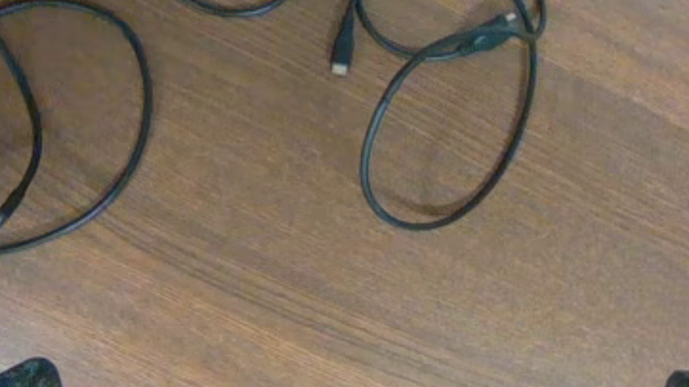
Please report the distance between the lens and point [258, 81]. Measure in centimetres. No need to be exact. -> 47 centimetres.
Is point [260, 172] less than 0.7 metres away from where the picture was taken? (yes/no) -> Yes.
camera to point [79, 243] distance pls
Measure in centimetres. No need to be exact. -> 44 centimetres.
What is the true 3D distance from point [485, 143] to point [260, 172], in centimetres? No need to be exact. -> 17 centimetres.
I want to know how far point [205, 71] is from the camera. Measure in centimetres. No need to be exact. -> 46 centimetres.
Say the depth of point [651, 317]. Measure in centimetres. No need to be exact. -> 47 centimetres.
